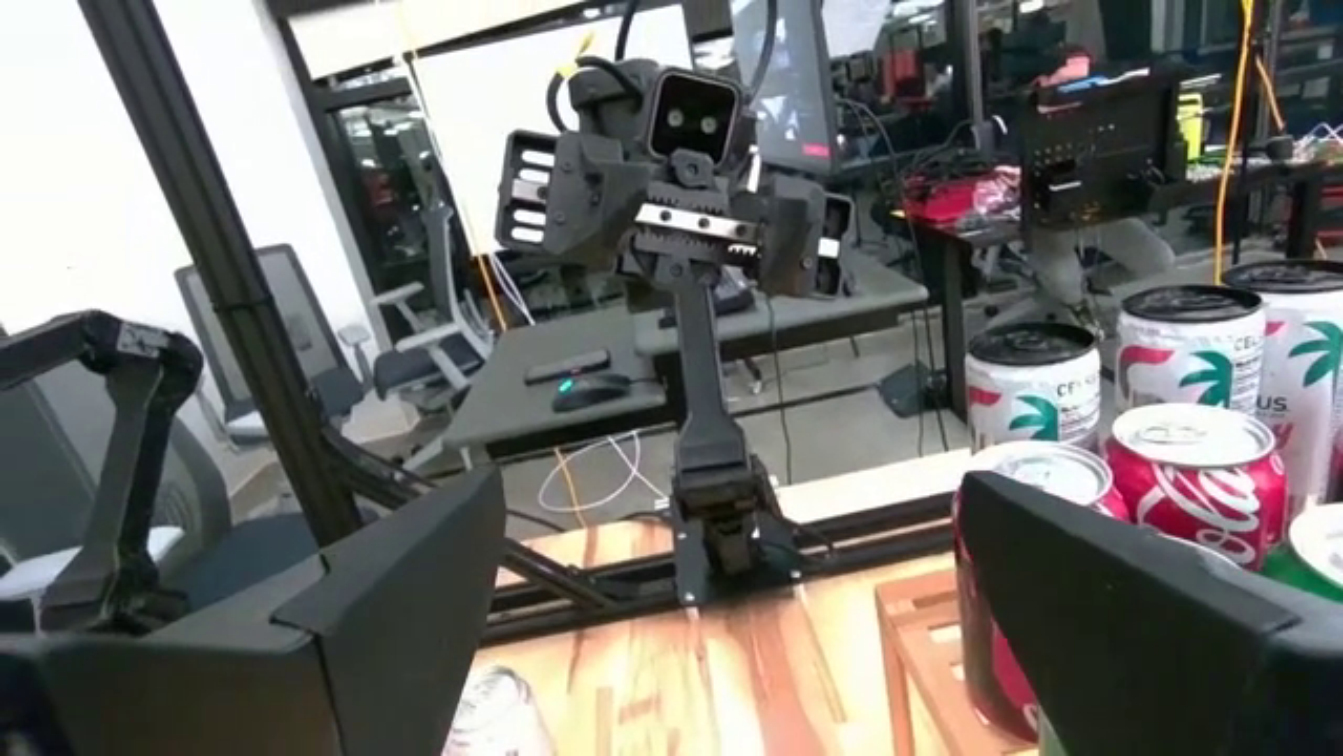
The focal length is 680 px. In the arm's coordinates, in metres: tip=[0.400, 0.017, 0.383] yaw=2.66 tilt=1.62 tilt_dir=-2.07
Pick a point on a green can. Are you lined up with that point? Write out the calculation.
Green can: pixel (1304, 563)
Spot straight below the gripper: below the image
Gap right in the image ≈ 0.165 m
Gap up in the image ≈ 0.082 m
Image right, in the arm's axes = (cos(yaw), sin(yaw)) = (cos(2.66), sin(2.66)) = (-0.886, 0.463)
Image up, in the arm's axes = (-sin(yaw), cos(yaw)) = (-0.463, -0.886)
Move = gap right × image right + gap up × image up = 0.165 × (-0.886, 0.463) + 0.082 × (-0.463, -0.886) = (-0.184, 0.004) m
Goal = tip + move = (0.400, 0.017) + (-0.184, 0.004) = (0.216, 0.021) m
Distance to move = √((-0.184)² + 0.004²) = 0.184 m
Lined up (within 0.02 m)? 0.184 ≥ 0.02, so no
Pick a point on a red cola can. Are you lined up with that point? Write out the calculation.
Red cola can: pixel (1052, 465)
Spot straight below the gripper: below the image
Gap right in the image ≈ 0.127 m
Gap up in the image ≈ 0.159 m
Image right, in the arm's axes = (cos(yaw), sin(yaw)) = (cos(2.66), sin(2.66)) = (-0.886, 0.463)
Image up, in the arm's axes = (-sin(yaw), cos(yaw)) = (-0.463, -0.886)
Move = gap right × image right + gap up × image up = 0.127 × (-0.886, 0.463) + 0.159 × (-0.463, -0.886) = (-0.186, -0.082) m
Goal = tip + move = (0.400, 0.017) + (-0.186, -0.082) = (0.214, -0.065) m
Distance to move = √((-0.186)² + (-0.082)²) = 0.203 m
Lined up (within 0.02 m)? 0.203 ≥ 0.02, so no
